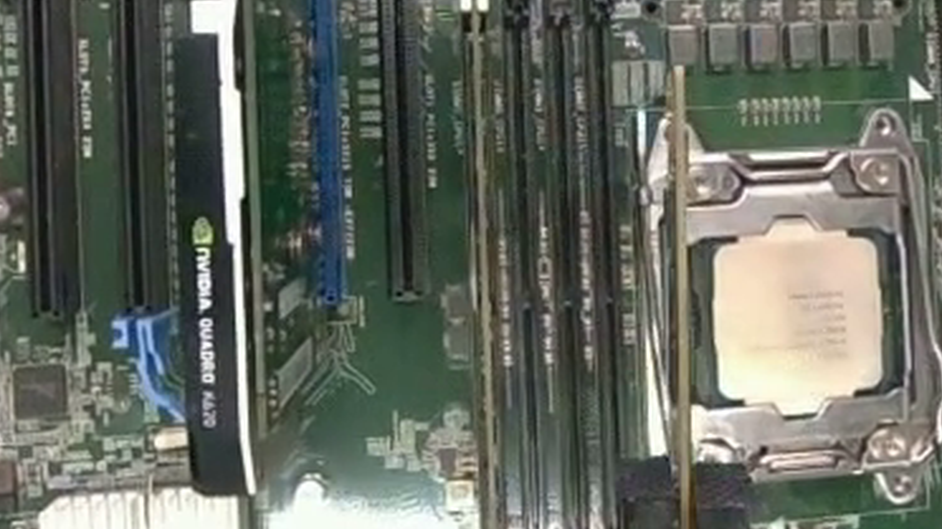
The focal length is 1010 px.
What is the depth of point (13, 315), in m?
0.234
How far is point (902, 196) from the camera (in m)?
0.261
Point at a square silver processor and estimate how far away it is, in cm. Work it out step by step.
Location: (809, 239)
Edges: (788, 149), (804, 475)
Size in pixels = sqrt((804 - 788)**2 + (475 - 149)**2) = 326 px
Actual size ~ 8.2 cm
Distance = focal length * actual size / size in pixels = 1010 * 8.2 / 326 = 25.4 cm
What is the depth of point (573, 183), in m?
0.250
